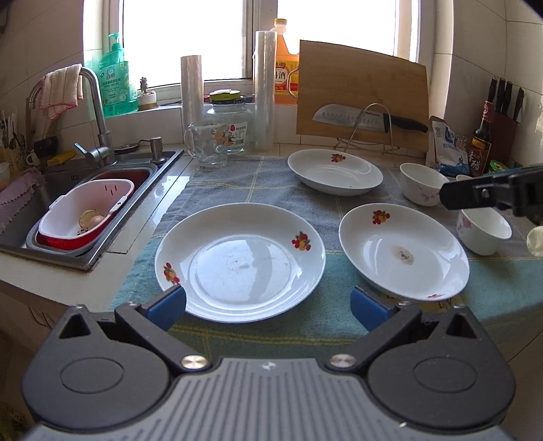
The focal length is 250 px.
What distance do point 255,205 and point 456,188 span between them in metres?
0.25

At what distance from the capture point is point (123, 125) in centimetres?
62.4

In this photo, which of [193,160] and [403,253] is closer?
[403,253]

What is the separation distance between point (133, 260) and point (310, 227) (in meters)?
0.22

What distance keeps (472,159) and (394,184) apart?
348 mm

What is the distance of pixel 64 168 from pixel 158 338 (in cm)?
84.8

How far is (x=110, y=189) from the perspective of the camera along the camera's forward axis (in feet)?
1.60

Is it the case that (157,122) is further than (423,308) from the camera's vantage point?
Yes

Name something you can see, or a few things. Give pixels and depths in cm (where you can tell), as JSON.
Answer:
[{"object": "glass mug", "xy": [209, 148]}, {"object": "cutting board", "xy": [359, 98], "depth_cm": 52.1}, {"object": "grey-green cloth", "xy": [237, 183], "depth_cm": 44.5}, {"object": "white basket", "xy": [88, 213], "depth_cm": 44.9}, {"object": "knife block", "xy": [502, 125]}, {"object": "sink", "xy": [60, 189], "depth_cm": 62.7}]

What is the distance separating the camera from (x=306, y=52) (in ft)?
1.64

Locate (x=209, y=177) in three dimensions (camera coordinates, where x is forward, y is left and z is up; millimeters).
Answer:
(462, 112, 94)

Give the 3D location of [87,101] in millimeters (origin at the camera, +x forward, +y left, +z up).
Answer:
(565, 570, 396)

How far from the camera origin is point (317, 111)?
0.53 m

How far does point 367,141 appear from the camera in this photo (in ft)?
1.81

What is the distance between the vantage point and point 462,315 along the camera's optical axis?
7.2 cm

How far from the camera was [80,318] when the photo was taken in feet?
0.23

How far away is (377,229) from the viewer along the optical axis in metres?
0.34

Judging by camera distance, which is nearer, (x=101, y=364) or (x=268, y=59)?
(x=101, y=364)
